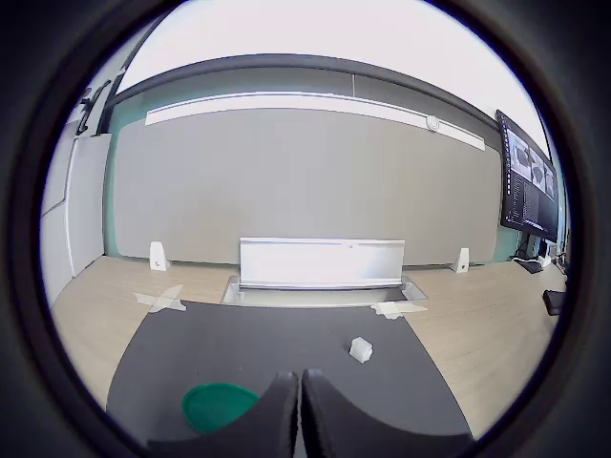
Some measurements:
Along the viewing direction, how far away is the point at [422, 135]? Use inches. 18.3 in
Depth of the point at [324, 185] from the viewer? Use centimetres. 48.5 cm
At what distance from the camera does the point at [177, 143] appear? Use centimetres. 43.1 cm
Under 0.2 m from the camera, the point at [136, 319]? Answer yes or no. no
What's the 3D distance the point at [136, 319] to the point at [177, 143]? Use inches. 13.2 in
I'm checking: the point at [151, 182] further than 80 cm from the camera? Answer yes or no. no
